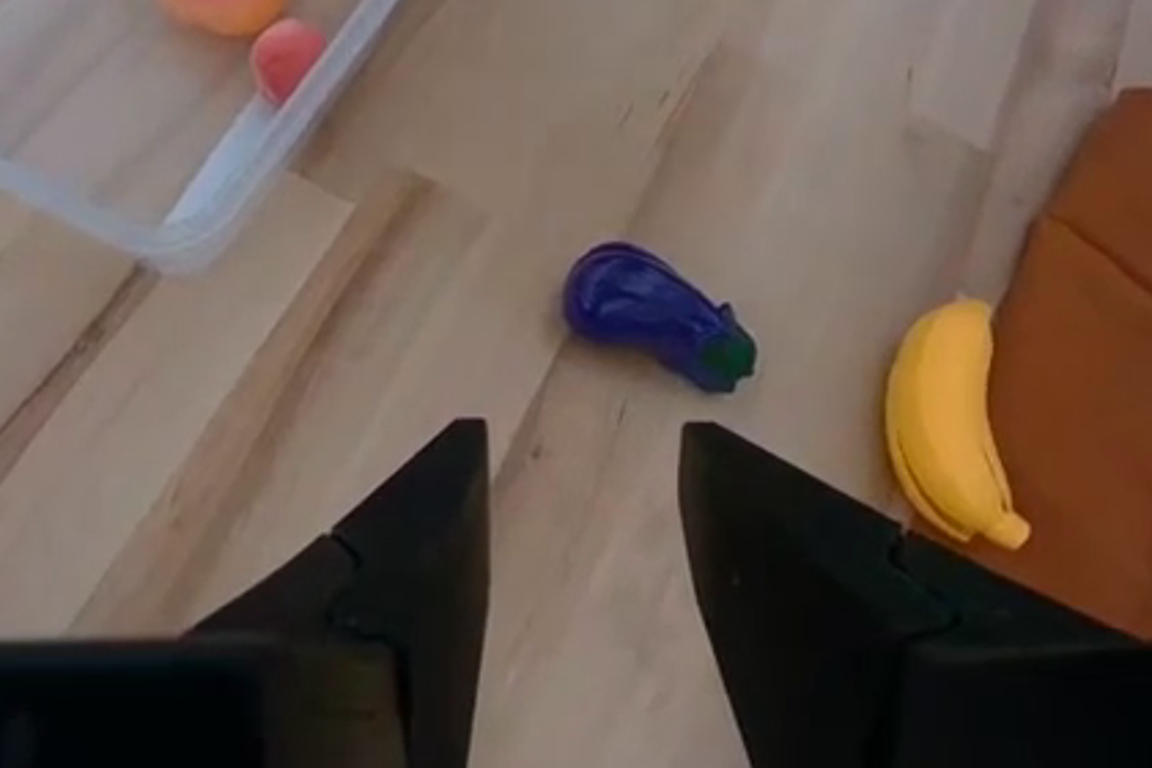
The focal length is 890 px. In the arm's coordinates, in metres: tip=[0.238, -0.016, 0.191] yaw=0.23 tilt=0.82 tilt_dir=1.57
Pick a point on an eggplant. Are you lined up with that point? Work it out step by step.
Eggplant: pixel (656, 314)
Going straight down, the gripper lands at: (396, 639)
Error right in the image ≈ 0.081 m
Error up in the image ≈ 0.106 m
Image right, in the arm's axes = (cos(yaw), sin(yaw)) = (cos(0.23), sin(0.23)) = (0.974, 0.228)
Image up, in the arm's axes = (-sin(yaw), cos(yaw)) = (-0.228, 0.974)
Move = error right * image right + error up * image up = 0.081 * (0.974, 0.228) + 0.106 * (-0.228, 0.974) = (0.055, 0.122) m
New position = tip + move = (0.238, -0.016) + (0.055, 0.122) = (0.293, 0.106) m
Distance to move = sqrt(0.055^2 + 0.122^2) = 0.134 m
Lined up (within 0.02 m)? 0.134 >= 0.02, so no
